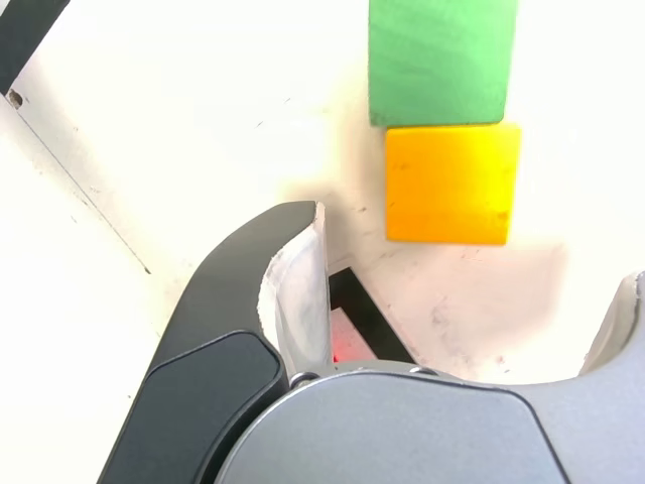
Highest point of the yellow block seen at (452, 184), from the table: 1.6 inches
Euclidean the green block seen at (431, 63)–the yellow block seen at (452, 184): 1.4 inches
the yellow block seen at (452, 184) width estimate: 1.5 inches
